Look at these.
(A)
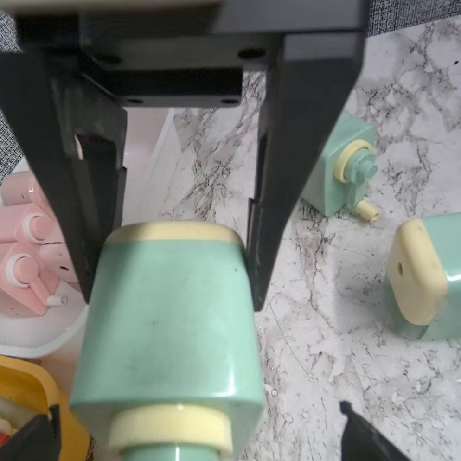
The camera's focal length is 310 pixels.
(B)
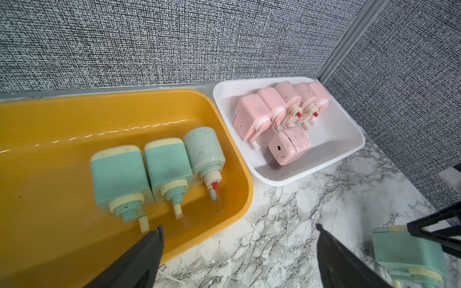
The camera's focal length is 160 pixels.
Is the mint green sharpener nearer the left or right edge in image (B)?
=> Left
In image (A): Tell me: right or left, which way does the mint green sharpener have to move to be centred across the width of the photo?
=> Left
